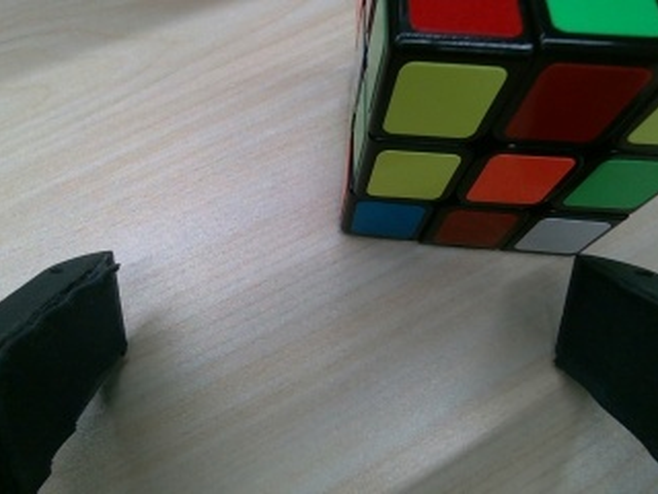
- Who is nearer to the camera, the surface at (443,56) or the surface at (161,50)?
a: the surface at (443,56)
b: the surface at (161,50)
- a
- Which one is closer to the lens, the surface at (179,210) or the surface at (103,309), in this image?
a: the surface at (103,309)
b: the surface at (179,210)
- a
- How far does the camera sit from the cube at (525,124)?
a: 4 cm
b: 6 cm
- b
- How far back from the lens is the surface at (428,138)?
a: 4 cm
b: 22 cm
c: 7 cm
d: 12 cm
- c
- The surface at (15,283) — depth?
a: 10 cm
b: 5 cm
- a
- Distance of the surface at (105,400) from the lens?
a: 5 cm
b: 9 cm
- b
